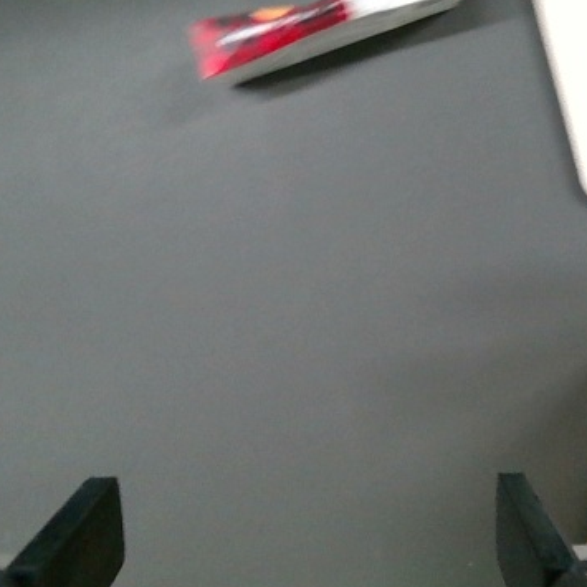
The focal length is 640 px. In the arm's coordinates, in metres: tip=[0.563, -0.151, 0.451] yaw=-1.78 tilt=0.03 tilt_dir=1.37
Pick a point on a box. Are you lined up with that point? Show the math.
Box: at (333, 7)
Where the gripper would land: (353, 253)
Offset right in the picture: about -0.009 m
Offset up in the picture: about 0.192 m
Picture right, in the arm's axes = (cos(yaw), sin(yaw)) = (cos(-1.78), sin(-1.78)) = (-0.208, -0.978)
Picture up, in the arm's axes = (-sin(yaw), cos(yaw)) = (0.978, -0.208)
Move = offset right * picture right + offset up * picture up = -0.009 * (-0.208, -0.978) + 0.192 * (0.978, -0.208) = (0.190, -0.031) m
Target = tip + move = (0.563, -0.151) + (0.190, -0.031) = (0.753, -0.182) m
Length of the move = sqrt(0.190^2 + (-0.031)^2) = 0.193 m
Lined up (within 0.02 m)? 0.193 >= 0.02, so no
